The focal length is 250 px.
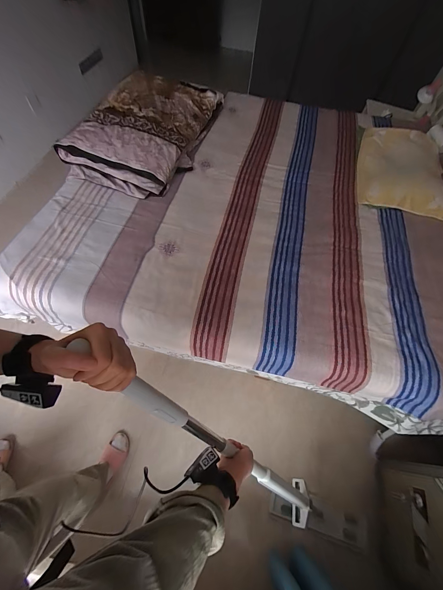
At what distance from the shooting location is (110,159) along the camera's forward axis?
1.135m

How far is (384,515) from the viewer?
1.009 meters

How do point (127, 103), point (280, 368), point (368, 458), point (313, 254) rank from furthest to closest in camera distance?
point (127, 103) → point (368, 458) → point (313, 254) → point (280, 368)

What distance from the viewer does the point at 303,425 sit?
128.6cm

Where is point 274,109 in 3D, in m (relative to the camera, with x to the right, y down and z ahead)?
(0.334, -1.171, 1.583)

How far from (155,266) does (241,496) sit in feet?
3.601

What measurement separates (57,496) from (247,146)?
161.5cm

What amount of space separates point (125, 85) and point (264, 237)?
44.10 inches

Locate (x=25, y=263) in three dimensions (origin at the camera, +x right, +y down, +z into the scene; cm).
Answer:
(-73.6, -12.0, 94.1)

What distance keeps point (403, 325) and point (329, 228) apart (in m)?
0.501

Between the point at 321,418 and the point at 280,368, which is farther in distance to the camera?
the point at 321,418

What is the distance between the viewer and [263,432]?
1261 millimetres

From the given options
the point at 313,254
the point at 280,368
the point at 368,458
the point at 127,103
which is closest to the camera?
the point at 280,368

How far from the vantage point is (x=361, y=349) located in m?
0.861

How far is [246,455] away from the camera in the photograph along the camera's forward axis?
550 mm

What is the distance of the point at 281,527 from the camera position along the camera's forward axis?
3.340 feet

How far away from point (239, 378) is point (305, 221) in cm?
86.7

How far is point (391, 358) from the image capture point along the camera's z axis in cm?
84.6

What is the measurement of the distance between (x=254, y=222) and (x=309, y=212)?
28.9 centimetres

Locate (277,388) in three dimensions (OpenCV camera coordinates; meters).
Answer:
(0.300, 0.496, 1.333)

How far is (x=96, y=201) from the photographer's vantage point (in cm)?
111.6

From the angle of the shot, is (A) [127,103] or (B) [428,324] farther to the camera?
(A) [127,103]
